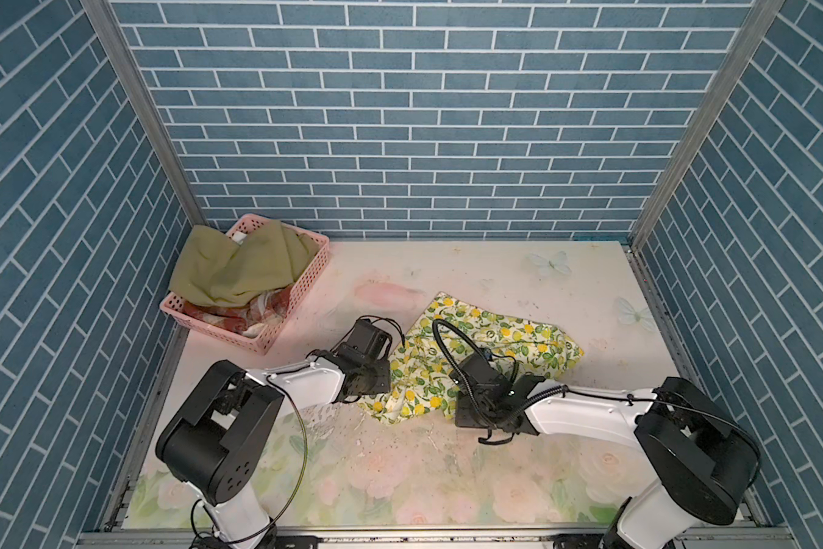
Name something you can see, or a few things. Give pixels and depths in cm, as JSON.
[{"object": "olive green skirt", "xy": [209, 268], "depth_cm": 108.2}, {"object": "red patterned skirt", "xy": [267, 307], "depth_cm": 93.0}]
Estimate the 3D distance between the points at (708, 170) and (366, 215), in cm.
81.3
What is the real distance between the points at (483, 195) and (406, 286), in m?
0.309
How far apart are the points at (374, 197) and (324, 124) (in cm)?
23.4
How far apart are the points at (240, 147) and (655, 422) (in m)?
0.996
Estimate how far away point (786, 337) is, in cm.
78.7
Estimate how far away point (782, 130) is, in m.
0.796
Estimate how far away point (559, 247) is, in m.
1.237
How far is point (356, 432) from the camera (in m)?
0.901
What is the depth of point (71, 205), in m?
0.754
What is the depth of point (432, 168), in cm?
109.9
